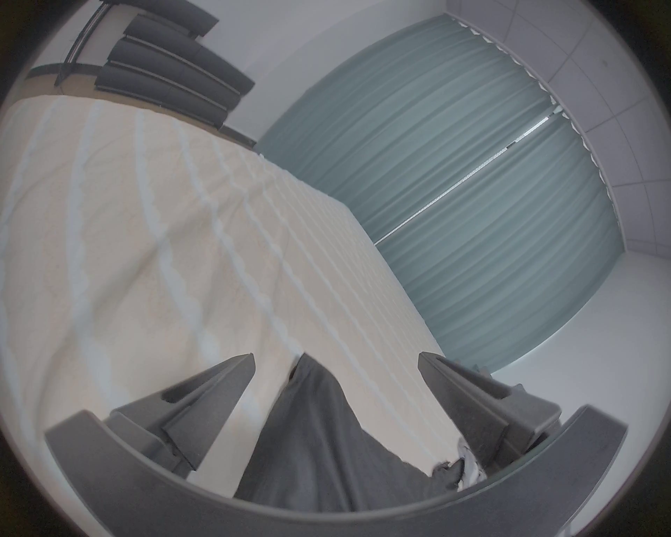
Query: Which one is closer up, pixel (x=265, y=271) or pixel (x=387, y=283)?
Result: Pixel (x=265, y=271).
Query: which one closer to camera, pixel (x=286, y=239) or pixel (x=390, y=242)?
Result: Pixel (x=286, y=239).
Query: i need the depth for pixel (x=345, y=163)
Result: About 1381 millimetres.
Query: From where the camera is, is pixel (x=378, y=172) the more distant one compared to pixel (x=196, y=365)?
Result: Yep.
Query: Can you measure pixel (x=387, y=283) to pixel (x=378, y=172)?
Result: About 985 millimetres.
